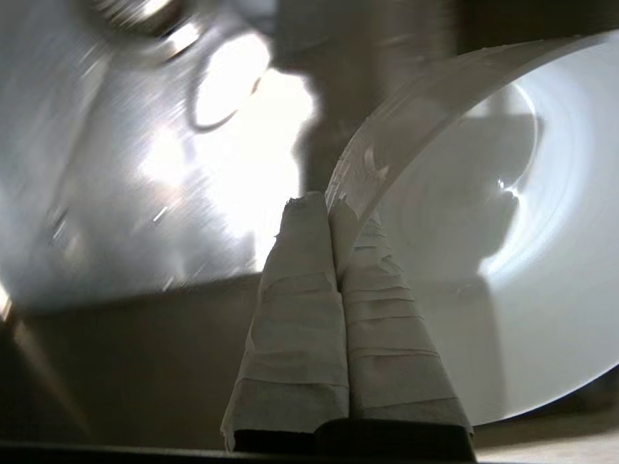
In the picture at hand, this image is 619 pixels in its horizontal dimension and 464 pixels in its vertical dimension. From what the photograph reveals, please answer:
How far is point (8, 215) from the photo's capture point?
15.81 inches

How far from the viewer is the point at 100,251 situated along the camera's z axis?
1.353ft

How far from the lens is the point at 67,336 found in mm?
424

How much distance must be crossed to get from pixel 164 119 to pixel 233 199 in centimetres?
9.3

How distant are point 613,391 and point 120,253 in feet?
1.291

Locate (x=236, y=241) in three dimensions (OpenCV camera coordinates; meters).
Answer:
(-0.071, 0.009, 0.412)

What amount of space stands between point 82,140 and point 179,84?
10.4 cm

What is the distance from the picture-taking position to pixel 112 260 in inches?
16.36

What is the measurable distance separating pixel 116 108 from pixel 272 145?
14.0 centimetres

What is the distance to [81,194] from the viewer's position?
0.396 metres

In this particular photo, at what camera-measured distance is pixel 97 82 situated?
14.28 inches

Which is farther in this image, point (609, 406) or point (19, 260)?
point (19, 260)

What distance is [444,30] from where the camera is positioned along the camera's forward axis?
0.357 metres

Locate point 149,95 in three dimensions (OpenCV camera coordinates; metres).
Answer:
(-0.138, -0.118, 0.367)

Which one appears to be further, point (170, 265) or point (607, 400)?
point (170, 265)

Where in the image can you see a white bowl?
(528, 227)

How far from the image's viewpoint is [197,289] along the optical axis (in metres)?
0.424
